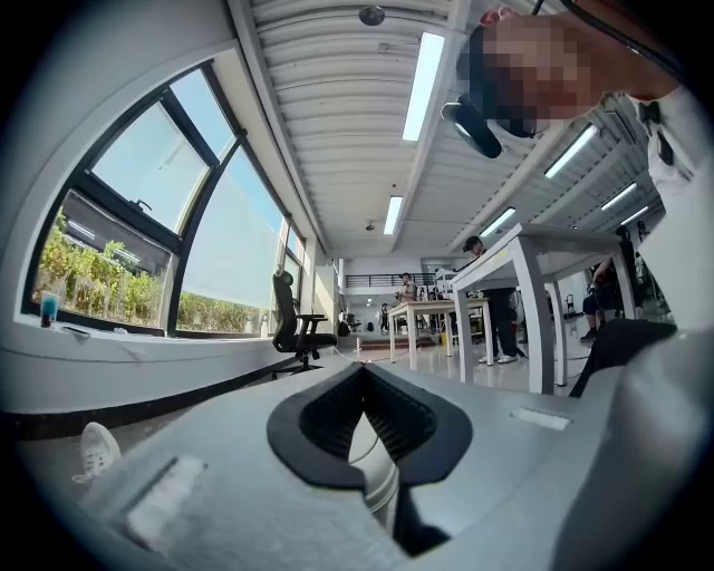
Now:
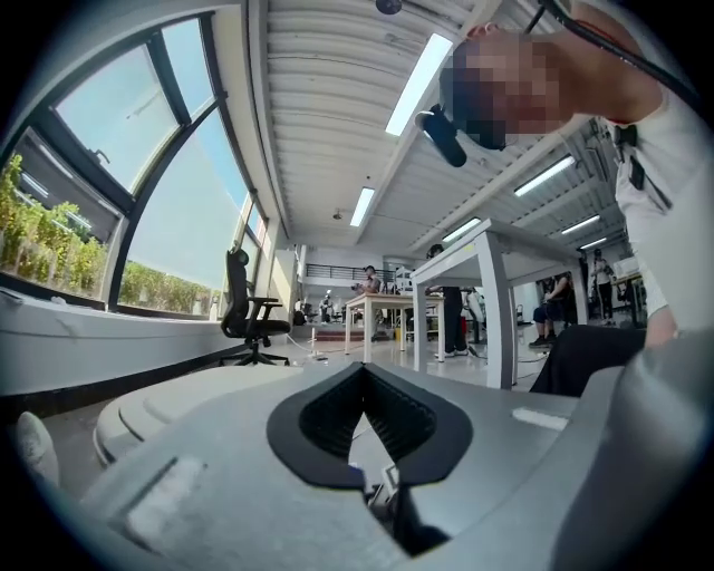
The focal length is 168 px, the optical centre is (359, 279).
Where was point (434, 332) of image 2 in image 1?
[480, 334]
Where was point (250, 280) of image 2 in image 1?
[295, 297]
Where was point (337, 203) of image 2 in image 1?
[368, 215]
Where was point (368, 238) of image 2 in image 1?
[403, 243]
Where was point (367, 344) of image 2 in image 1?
[412, 350]
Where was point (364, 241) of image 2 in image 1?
[399, 247]
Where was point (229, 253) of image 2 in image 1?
[274, 276]
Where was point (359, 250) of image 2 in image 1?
[396, 256]
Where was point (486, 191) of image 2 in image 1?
[516, 178]
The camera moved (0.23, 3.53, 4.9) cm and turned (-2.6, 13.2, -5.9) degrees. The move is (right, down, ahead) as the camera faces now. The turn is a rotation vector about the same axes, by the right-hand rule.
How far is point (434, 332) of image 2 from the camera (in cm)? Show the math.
Same point in image 1: (480, 334)
Lens distortion: too large to triangulate
Depth: about 430.7 cm
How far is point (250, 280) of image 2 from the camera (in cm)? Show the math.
Same point in image 1: (295, 297)
Lens distortion: too large to triangulate
Depth: about 278.4 cm
